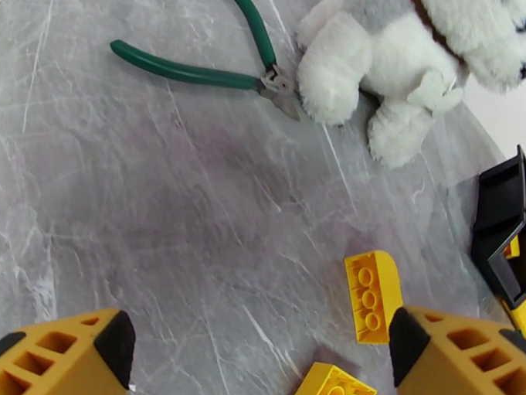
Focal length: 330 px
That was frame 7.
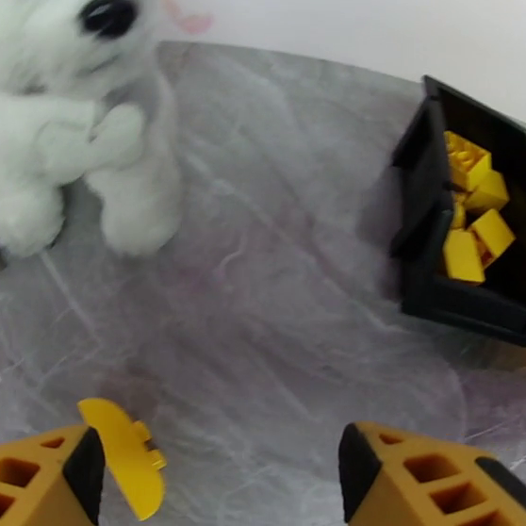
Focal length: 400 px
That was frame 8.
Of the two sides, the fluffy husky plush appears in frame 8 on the left.
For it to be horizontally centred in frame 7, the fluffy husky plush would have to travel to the left.
